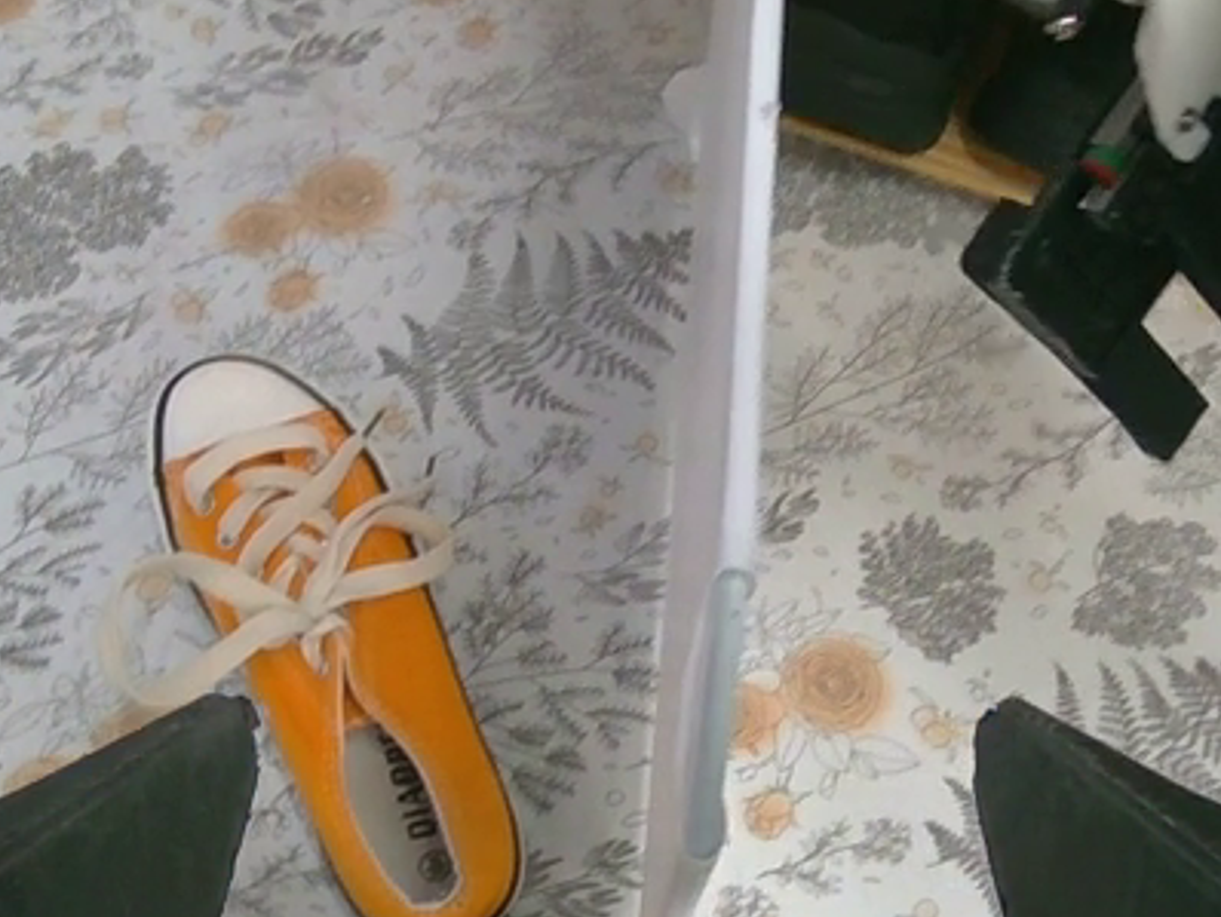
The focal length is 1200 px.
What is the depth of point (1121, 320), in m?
0.290
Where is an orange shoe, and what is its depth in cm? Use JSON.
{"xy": [308, 559], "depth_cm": 41.3}
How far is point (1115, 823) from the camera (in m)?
0.107
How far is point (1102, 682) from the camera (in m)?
0.467
